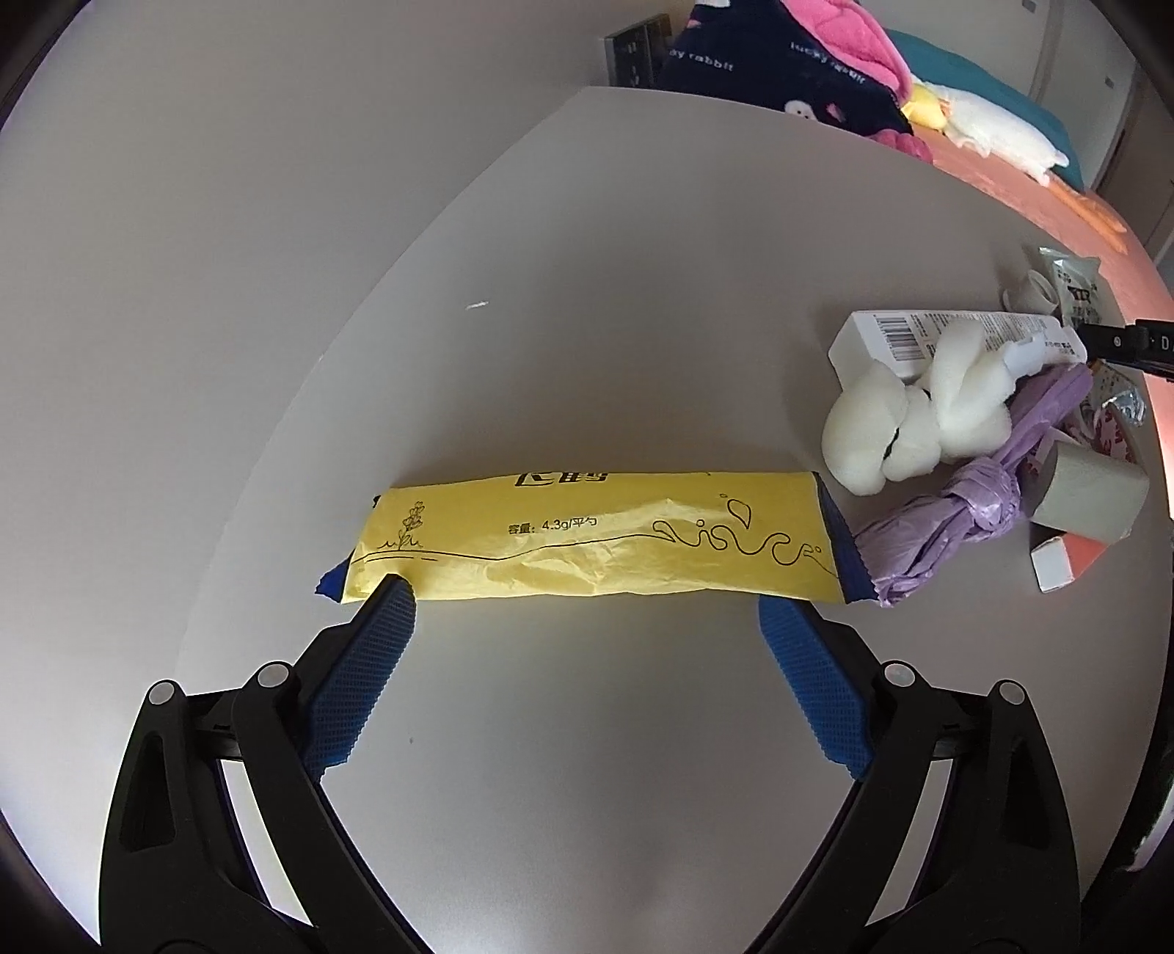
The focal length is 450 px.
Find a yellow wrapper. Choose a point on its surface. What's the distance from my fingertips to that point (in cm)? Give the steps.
Where the fingertips would meet: pixel (589, 583), depth ~ 13.1 cm
Yellow wrapper: pixel (523, 534), depth ~ 10.8 cm
Forward = object depth - fingertip depth = 10.8 - 13.1 = -2.3 cm
Right of the fingertips ~ -1.6 cm
Down from the fingertips ~ -1.8 cm
Total distance = sqrt(forward**2 + right**2 + down**2) = sqrt((-2.3)**2 + (-1.6)**2 + (-1.8)**2) = 3.3 cm
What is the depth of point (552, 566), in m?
0.107
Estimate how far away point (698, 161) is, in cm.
21.5
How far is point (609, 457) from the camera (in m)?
0.145
